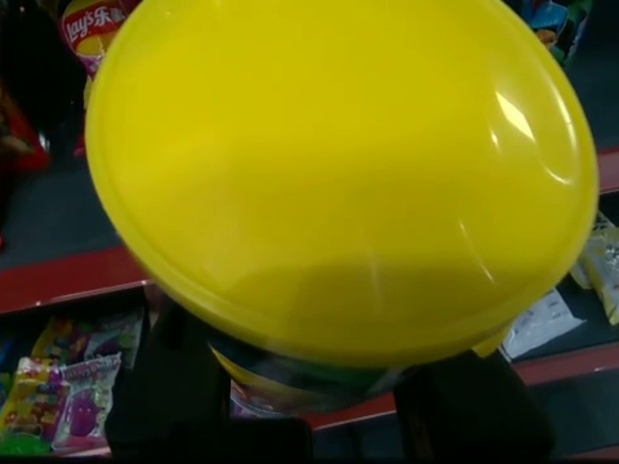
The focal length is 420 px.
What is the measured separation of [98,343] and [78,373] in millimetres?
66

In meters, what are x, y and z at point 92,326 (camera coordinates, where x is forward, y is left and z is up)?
(0.774, 0.423, -0.185)

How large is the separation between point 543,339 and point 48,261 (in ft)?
2.337

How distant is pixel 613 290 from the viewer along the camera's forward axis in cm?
74.3

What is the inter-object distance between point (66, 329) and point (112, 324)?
0.094m

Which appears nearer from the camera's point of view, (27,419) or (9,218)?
(9,218)

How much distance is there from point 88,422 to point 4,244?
0.402m

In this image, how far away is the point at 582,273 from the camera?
781 millimetres

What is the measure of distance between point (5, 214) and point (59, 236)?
9.5cm

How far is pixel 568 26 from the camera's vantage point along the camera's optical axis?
0.476 metres

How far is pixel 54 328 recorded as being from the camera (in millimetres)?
774

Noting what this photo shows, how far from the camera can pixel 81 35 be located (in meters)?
0.426

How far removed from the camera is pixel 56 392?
2.230ft

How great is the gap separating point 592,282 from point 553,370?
0.181 meters

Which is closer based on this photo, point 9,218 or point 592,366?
point 9,218

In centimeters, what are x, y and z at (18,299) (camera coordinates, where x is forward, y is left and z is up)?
(35.5, 26.4, -6.2)

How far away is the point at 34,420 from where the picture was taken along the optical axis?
0.655m

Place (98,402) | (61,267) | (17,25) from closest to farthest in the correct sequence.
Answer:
(61,267) → (17,25) → (98,402)

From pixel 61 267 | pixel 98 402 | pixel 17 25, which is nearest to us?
pixel 61 267

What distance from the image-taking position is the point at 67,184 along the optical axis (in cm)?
43.7

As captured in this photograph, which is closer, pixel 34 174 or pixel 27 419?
pixel 34 174

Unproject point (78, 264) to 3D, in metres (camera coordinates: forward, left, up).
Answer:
(0.350, 0.203, -0.029)

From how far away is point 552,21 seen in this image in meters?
0.471
